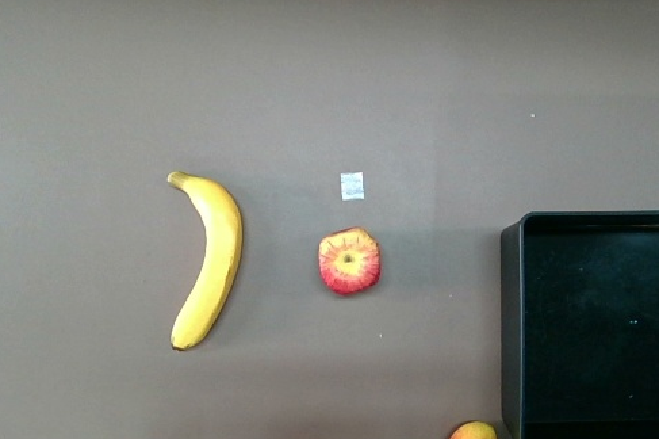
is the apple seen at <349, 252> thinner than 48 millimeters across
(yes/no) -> No
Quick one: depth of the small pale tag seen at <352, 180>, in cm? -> It's about 58.1 centimeters away.
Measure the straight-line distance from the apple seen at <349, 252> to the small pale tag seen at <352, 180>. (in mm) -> I'd say 99 millimeters.
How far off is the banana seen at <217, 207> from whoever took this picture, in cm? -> 54.9 centimeters from the camera.
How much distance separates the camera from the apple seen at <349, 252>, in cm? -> Estimated at 52.3 centimeters.
